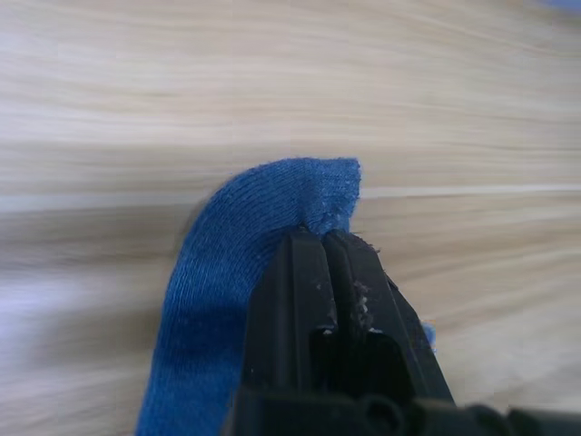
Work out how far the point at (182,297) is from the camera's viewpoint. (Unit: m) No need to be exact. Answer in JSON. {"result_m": 0.09}
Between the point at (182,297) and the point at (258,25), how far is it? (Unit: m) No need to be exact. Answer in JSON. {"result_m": 0.09}
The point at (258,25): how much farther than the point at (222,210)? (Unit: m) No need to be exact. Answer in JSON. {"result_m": 0.02}
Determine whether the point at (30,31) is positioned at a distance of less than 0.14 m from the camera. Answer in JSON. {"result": true}
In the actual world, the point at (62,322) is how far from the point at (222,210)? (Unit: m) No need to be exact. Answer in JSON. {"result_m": 0.05}
